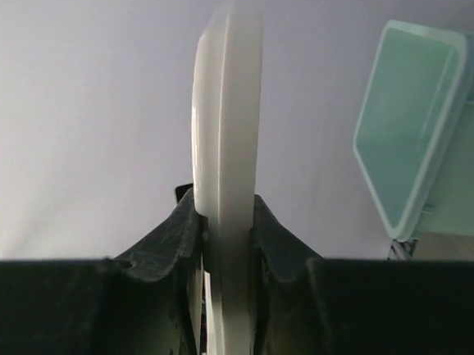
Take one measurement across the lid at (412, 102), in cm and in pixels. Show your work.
Real size ≈ 21.1 cm
Edges: (379, 212), (435, 29)
Size in pixels = √((435 - 379)² + (212 - 29)²) = 191 px
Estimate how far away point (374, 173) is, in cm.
51.0
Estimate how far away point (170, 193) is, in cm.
77.6
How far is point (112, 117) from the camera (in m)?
0.740
